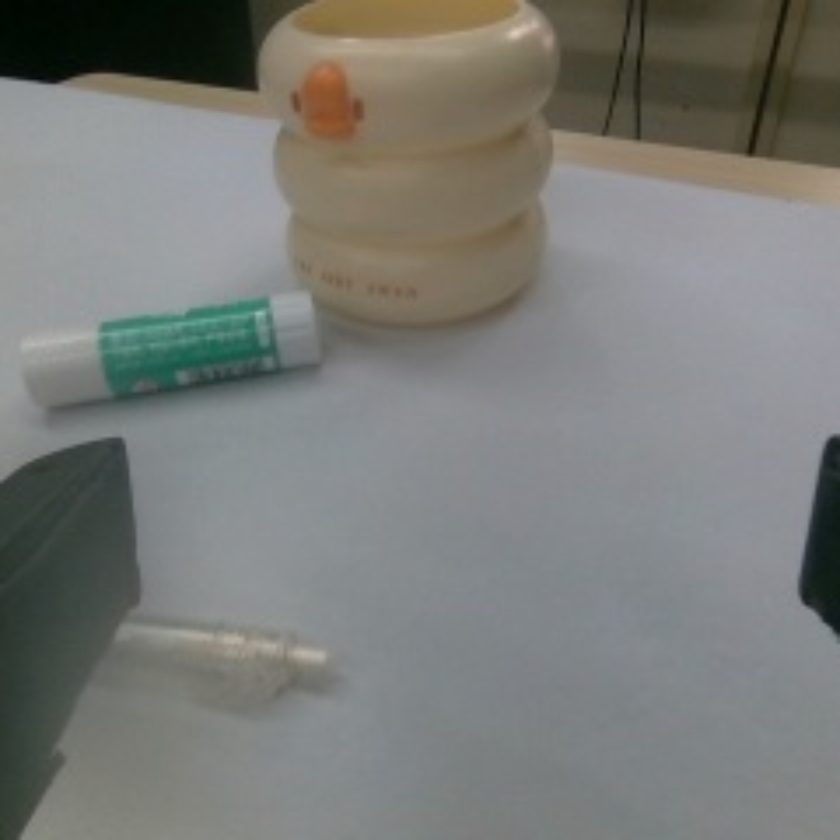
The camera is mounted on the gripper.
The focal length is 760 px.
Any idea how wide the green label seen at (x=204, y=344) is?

around 2.3cm

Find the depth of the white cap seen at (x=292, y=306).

around 25.4cm

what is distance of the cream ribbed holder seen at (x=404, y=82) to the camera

around 22.3cm

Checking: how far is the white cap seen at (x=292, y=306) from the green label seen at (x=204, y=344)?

around 3.1cm

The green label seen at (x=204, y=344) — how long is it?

around 5.5cm

